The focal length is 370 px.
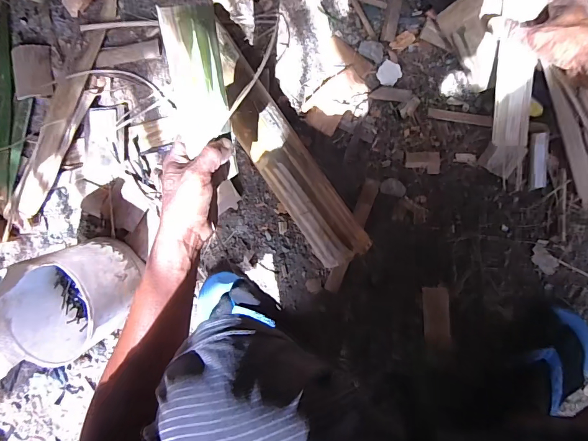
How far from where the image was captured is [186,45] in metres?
0.334

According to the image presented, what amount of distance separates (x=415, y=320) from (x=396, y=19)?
1.445 feet

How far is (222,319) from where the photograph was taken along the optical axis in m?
0.231

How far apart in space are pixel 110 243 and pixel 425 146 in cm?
51.1

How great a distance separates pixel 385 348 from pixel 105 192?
1.736ft

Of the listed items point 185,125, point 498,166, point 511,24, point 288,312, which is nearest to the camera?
point 185,125

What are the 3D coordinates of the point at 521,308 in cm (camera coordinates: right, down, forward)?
(33.9, 13.1, 56.2)

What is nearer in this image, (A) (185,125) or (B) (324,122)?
(A) (185,125)

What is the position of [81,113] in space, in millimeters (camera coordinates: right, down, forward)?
(-361, -181, 625)

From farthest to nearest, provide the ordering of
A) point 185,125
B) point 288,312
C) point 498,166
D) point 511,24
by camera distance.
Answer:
1. point 288,312
2. point 498,166
3. point 511,24
4. point 185,125

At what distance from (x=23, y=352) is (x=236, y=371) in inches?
19.34

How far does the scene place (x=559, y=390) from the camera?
20.92 inches

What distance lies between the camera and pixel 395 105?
0.550 meters

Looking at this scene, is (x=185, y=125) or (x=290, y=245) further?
(x=290, y=245)

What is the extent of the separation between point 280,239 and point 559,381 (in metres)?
0.444

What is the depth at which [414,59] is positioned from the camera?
548mm

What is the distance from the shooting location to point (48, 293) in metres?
0.593

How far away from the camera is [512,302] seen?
56.2cm

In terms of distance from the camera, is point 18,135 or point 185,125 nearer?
point 185,125

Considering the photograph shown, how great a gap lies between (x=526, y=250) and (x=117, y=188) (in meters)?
0.648

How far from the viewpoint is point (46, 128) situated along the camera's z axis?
24.41 inches

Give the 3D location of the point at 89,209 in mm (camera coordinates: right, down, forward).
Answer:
(-363, -20, 653)

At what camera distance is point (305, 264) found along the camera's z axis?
0.597 metres
